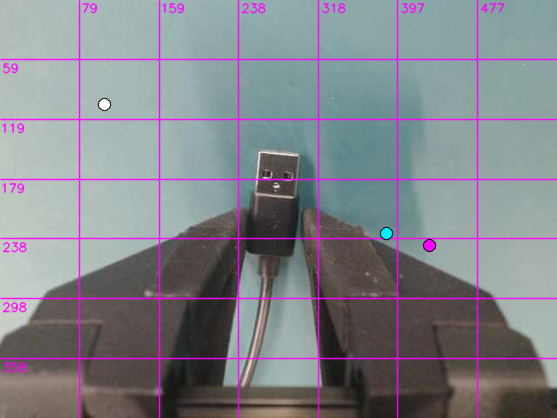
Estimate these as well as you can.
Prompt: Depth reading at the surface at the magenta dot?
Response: about 17.3 cm

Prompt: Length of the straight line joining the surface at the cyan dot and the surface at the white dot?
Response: about 9.2 cm

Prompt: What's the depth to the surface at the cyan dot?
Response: about 17.2 cm

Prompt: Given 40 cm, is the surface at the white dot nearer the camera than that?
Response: yep

